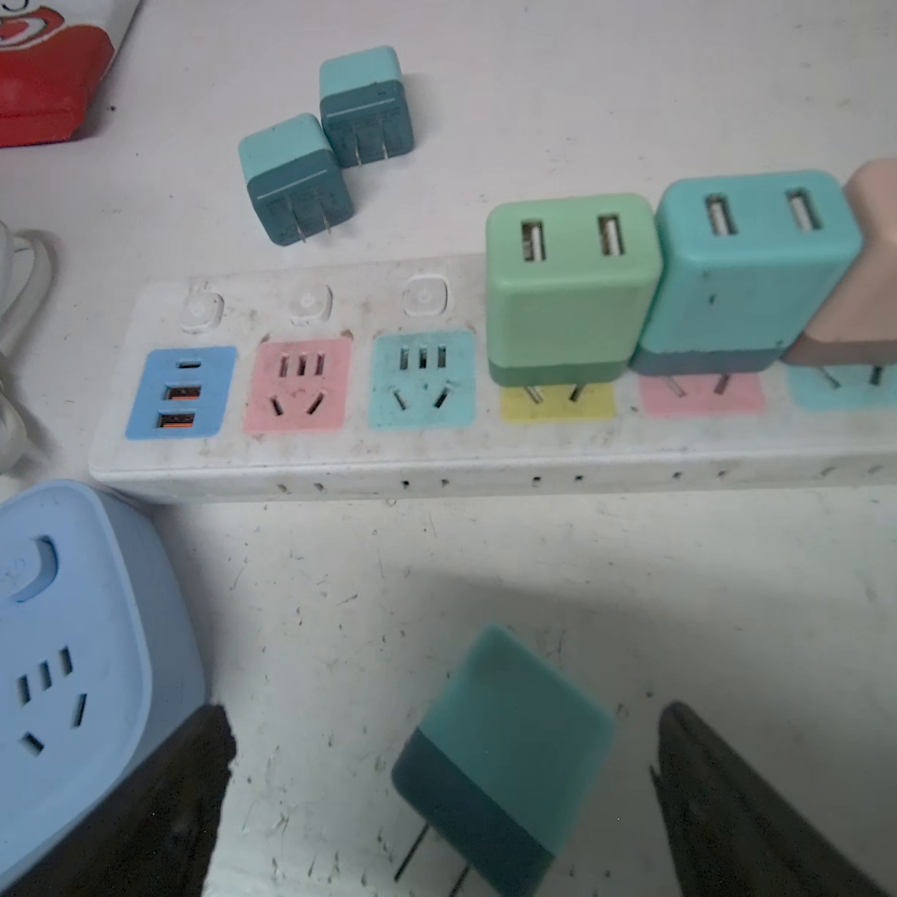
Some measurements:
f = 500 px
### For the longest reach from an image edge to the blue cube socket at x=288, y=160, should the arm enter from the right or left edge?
right

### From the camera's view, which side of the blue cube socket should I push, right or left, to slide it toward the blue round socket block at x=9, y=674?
right

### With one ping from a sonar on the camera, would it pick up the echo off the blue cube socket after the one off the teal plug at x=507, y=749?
yes

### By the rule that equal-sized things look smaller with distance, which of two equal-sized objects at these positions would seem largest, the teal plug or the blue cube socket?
the teal plug

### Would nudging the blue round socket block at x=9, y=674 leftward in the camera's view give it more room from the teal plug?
yes

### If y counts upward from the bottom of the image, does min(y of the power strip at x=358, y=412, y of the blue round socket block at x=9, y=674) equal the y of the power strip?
no

